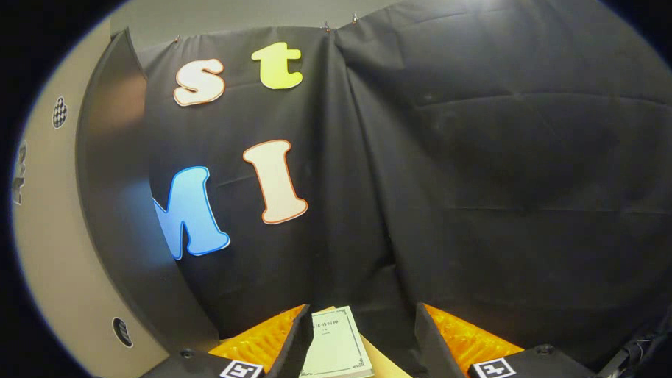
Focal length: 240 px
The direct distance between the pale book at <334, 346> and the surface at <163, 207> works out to 0.620 metres.
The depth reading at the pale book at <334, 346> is 0.407 metres.
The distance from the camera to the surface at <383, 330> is 0.788 metres.
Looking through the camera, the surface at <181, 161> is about 0.596 metres away.
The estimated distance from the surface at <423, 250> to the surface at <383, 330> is 0.451 metres.
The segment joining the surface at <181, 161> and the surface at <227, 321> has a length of 0.603 metres.
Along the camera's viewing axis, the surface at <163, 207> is 0.548 metres out.
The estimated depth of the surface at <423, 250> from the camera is 0.719 metres.
